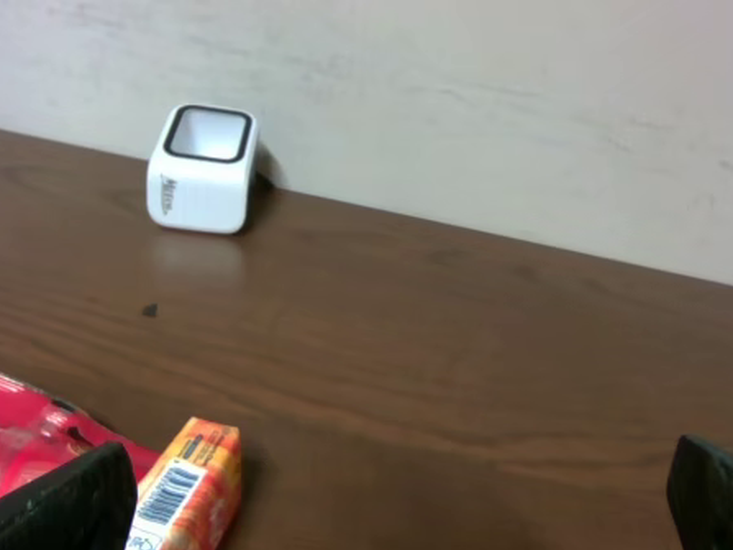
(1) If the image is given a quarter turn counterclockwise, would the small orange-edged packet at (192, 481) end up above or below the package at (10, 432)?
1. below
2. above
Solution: 2.
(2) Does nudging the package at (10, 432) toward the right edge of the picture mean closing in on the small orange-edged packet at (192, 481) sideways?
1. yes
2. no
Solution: 1.
